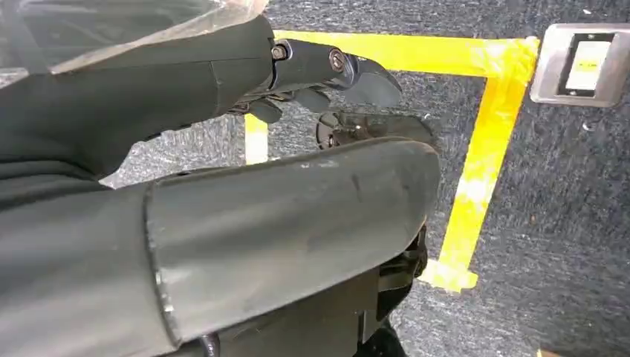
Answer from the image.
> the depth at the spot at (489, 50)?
The distance between the camera and the spot at (489, 50) comes out to 58.6 cm.
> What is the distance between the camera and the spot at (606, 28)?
The distance between the lens and the spot at (606, 28) is 51.6 cm.
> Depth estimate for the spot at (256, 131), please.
The z-distance from the camera to the spot at (256, 131) is 84.1 cm.
